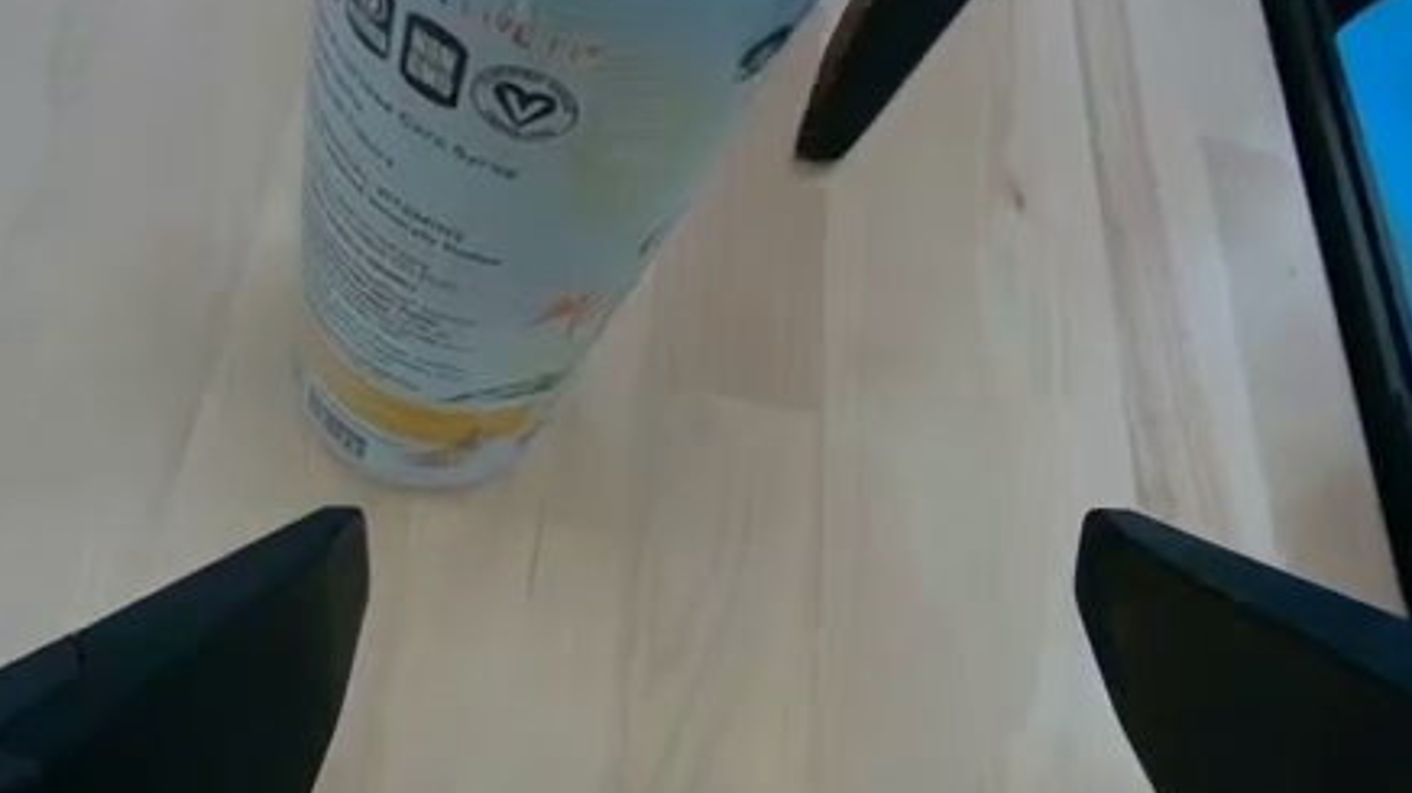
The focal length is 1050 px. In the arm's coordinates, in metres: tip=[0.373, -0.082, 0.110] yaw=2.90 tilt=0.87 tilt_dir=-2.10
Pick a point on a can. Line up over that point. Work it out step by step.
Can: at (565, 1)
Where the gripper would land: (488, 721)
Error right in the picture ≈ -0.027 m, after correcting for the viewing angle (in raw pixels, the point is right of the landing spot)
Error up in the picture ≈ 0.041 m
Picture right, in the arm's axes = (cos(yaw), sin(yaw)) = (cos(2.90), sin(2.90)) = (-0.971, 0.239)
Picture up, in the arm's axes = (-sin(yaw), cos(yaw)) = (-0.239, -0.971)
Move = error right · picture right + error up · picture up = -0.027 · (-0.971, 0.239) + 0.041 · (-0.239, -0.971) = (0.016, -0.046) m
Target = tip + move = (0.373, -0.082) + (0.016, -0.046) = (0.389, -0.128) m
Length of the move = √(0.016² + (-0.046)²) = 0.049 m
Lined up to begin with (within 0.02 m)? 0.049 ≥ 0.02, so no
